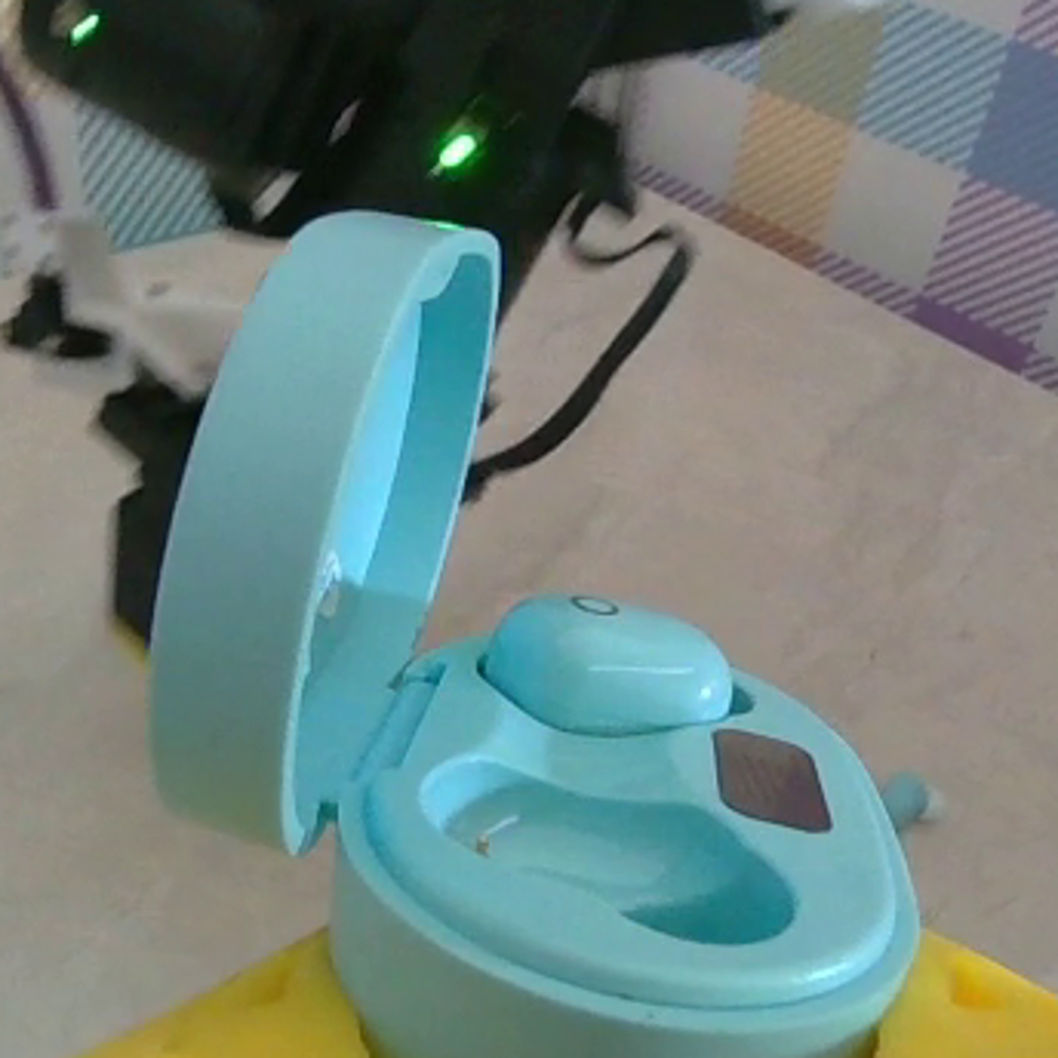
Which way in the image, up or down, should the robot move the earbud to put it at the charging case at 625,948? down
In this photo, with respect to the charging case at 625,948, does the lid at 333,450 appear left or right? left
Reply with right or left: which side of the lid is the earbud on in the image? right
